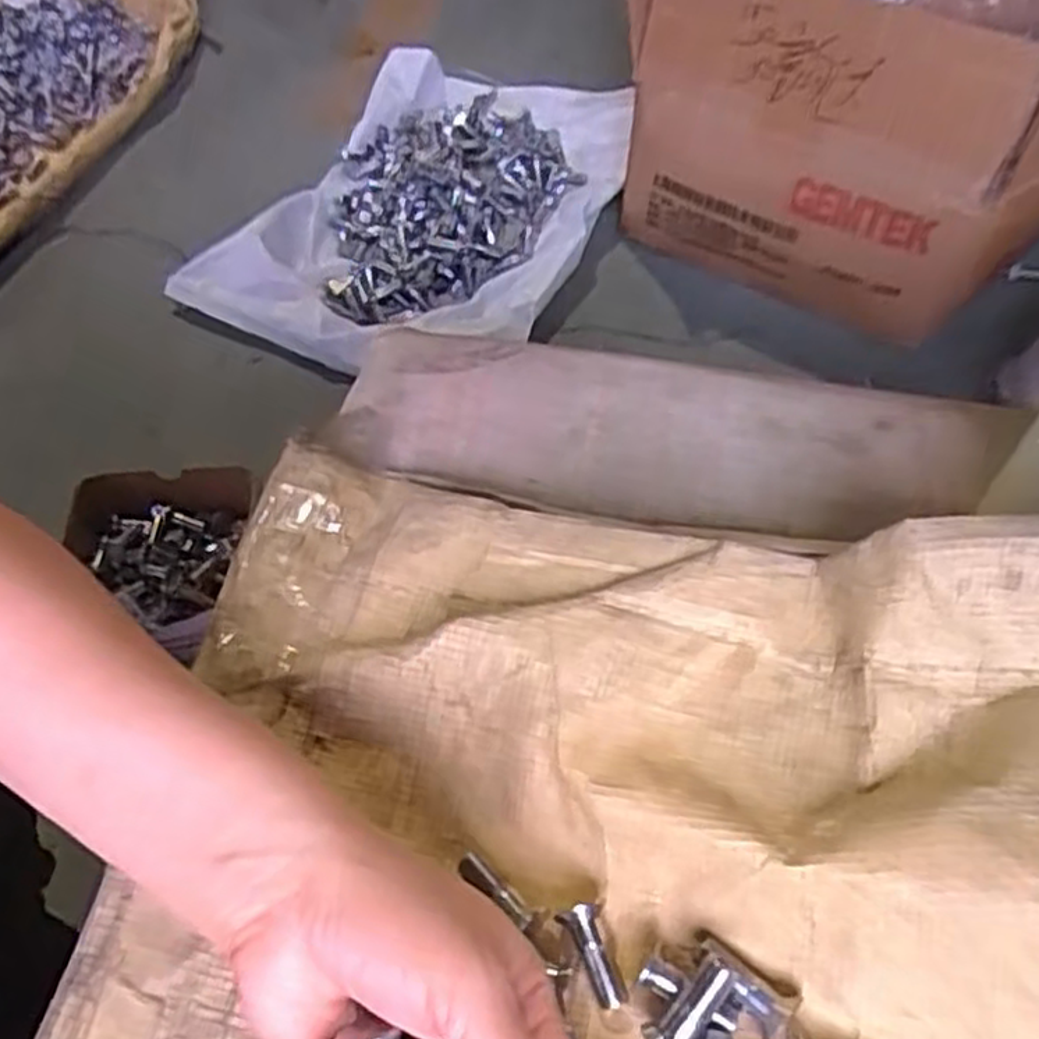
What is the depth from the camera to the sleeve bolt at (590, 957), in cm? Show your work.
Edges: (574, 904), (618, 1009)
Actual size across the view ~ 3.9 cm
Apparent size = sqrt((618 - 574)**2 + (1009 - 904)**2) = 114 px
Focal length ~ 940 px
Distance from the camera = focal length * actual size / apparent size = 940 * 3.9 / 114 = 32.2 cm
